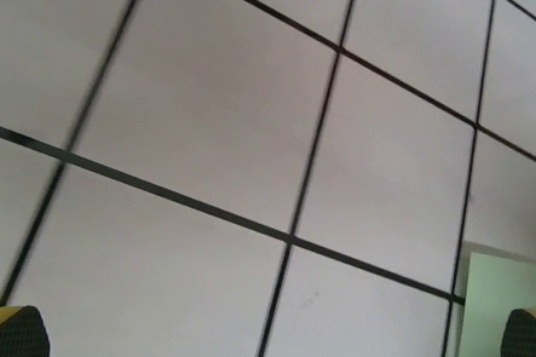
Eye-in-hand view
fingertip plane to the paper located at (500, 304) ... 13.0 centimeters
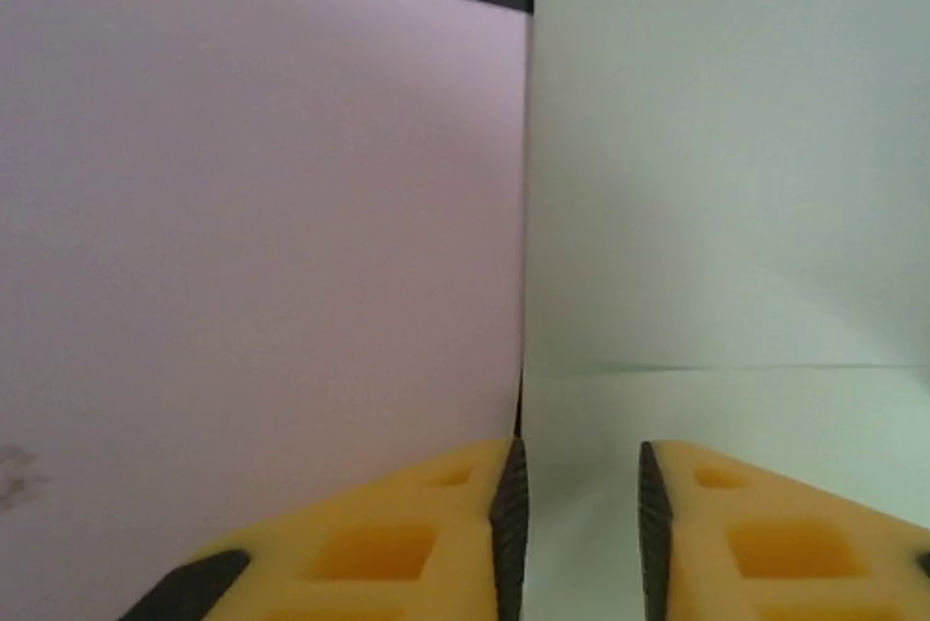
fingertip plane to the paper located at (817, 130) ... 4.8 centimeters
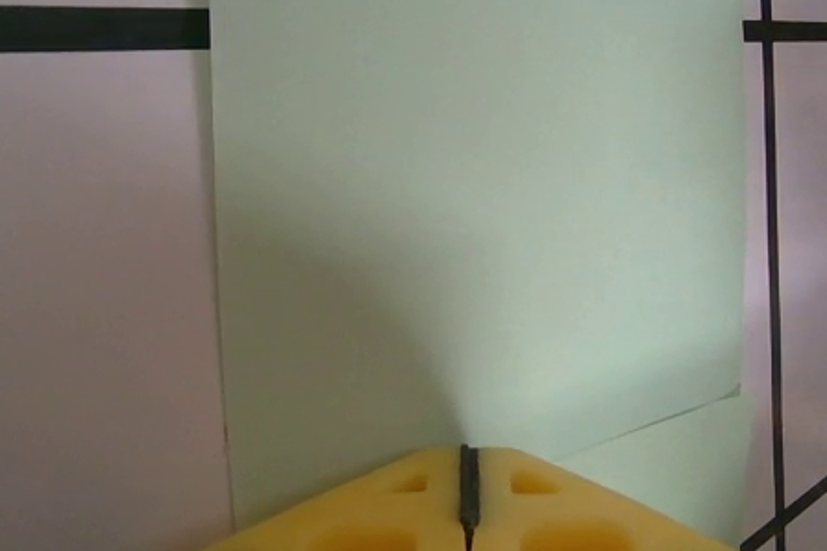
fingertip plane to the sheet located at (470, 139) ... 2.0 centimeters
